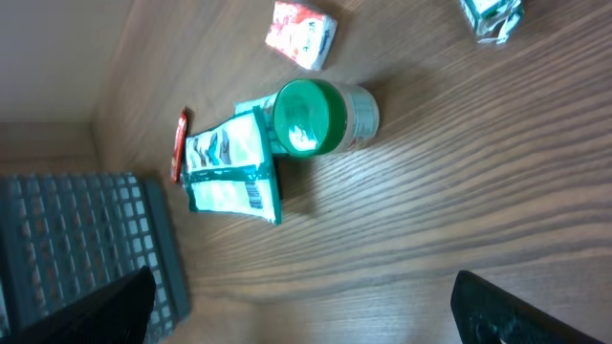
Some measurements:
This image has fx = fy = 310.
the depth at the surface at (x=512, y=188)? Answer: 23.7 centimeters
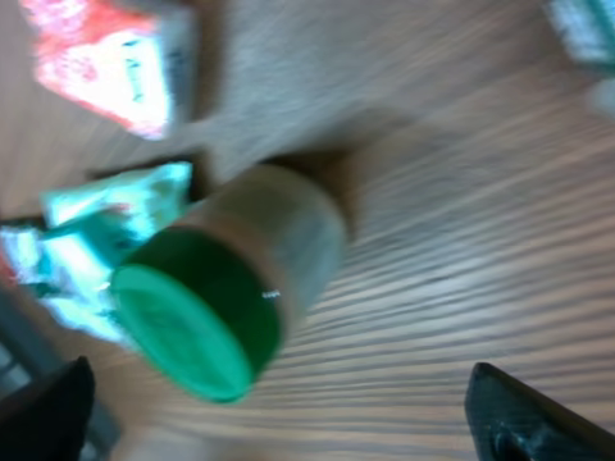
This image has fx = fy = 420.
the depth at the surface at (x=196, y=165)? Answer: 21.7 centimeters
